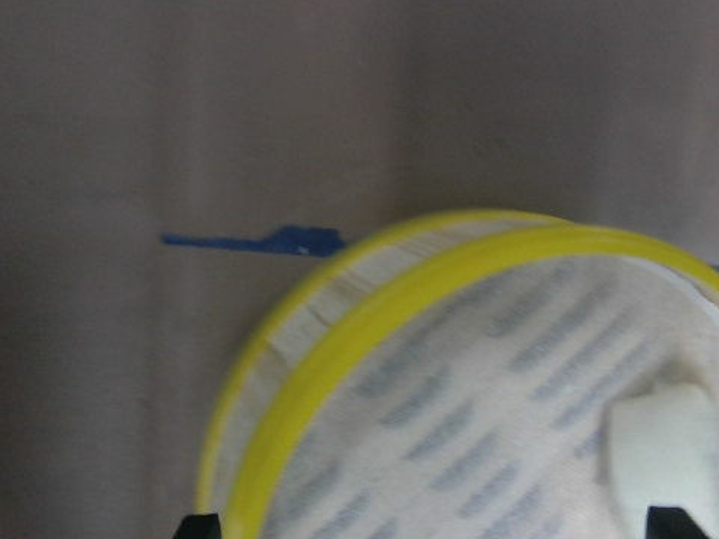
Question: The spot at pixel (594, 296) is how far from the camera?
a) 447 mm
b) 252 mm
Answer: b

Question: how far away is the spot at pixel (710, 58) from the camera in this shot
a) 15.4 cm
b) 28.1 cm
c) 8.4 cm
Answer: b

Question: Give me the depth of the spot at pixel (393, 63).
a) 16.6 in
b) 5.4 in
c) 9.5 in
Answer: c

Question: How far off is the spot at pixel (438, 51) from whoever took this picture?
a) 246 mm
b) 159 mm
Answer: a

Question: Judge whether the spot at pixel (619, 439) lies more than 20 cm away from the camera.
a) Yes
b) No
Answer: a

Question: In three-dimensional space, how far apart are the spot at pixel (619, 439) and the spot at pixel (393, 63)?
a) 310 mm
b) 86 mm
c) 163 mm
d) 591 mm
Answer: c

